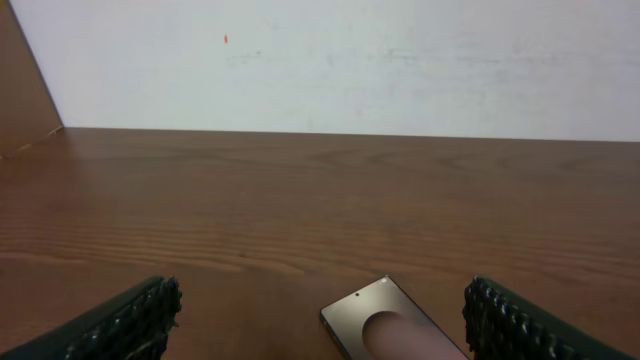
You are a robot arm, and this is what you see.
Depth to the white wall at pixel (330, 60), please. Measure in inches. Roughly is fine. The camera is separated from the white wall at pixel (330, 60) by 22 in.
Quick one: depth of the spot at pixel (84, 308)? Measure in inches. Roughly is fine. From where the picture was taken, the spot at pixel (84, 308) is about 11 in away.
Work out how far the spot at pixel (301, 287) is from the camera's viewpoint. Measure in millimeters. The spot at pixel (301, 287) is at a depth of 305 mm.
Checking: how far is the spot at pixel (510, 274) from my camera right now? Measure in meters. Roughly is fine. The camera sees the spot at pixel (510, 274) at a depth of 0.32 m.
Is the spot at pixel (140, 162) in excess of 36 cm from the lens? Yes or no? Yes
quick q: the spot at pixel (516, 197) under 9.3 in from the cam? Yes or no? No
